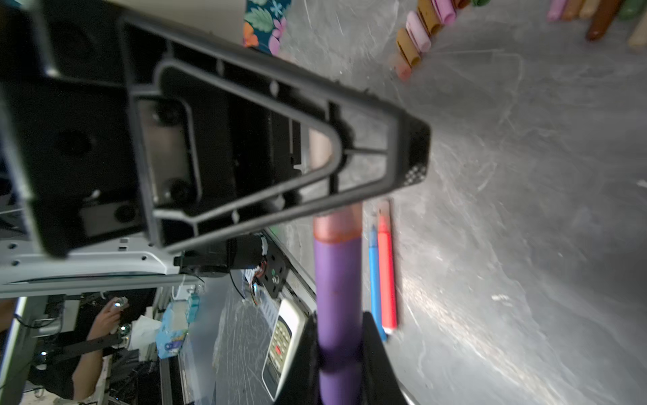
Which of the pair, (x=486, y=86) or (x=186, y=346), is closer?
(x=486, y=86)

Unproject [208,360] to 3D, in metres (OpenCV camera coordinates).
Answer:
(-0.334, 0.395, 0.578)

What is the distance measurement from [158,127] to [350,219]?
0.06 metres

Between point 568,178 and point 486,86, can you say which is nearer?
point 568,178

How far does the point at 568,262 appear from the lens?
0.16 m

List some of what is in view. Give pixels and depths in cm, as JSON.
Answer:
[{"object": "purple pen", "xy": [338, 291], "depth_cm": 6.5}, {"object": "loose caps", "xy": [416, 38], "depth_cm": 27.2}]

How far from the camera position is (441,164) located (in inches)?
9.44

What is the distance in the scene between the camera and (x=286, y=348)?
33.5cm

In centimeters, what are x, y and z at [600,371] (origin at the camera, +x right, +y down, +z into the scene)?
(16.8, 10.7, 14.5)

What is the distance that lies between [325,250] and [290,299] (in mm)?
335

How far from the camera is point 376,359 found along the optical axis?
62mm

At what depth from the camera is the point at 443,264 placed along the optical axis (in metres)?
0.22

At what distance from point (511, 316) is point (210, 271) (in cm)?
40.5

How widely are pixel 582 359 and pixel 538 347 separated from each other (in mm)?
22

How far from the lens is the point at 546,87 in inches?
7.36

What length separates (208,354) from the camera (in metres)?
0.58

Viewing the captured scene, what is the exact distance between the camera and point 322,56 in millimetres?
433

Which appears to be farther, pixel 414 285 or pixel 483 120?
pixel 414 285
